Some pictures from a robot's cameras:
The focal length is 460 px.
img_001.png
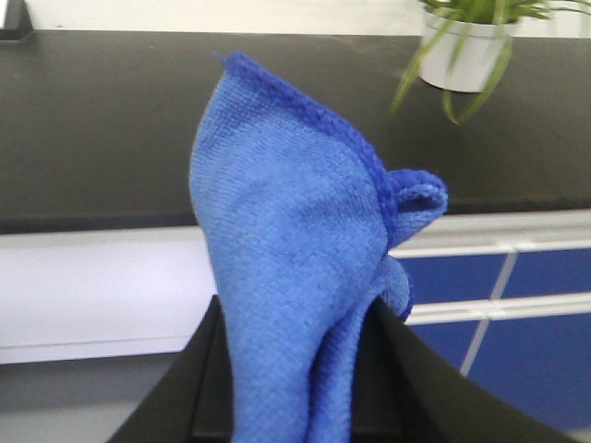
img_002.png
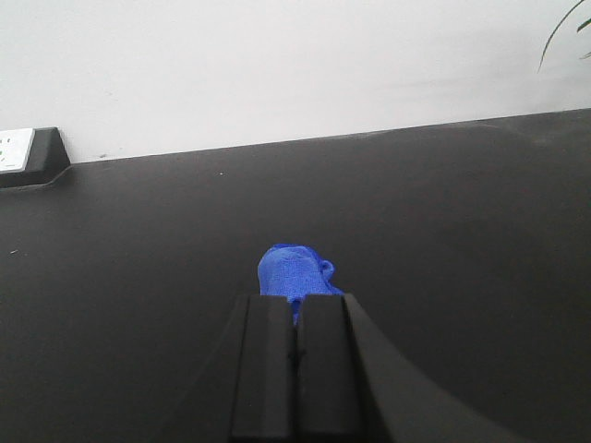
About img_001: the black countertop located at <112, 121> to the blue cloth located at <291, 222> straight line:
26.9 inches
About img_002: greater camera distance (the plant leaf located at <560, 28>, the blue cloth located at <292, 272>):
The plant leaf
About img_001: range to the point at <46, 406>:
43.1 inches
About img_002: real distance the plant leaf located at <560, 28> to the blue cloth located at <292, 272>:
26.5 inches
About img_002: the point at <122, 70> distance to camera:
29.4 inches
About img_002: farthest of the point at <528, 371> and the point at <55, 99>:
The point at <55, 99>
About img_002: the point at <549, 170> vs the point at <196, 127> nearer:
The point at <549, 170>
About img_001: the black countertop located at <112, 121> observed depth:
27.9 inches
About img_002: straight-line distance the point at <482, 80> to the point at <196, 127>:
19.5 inches
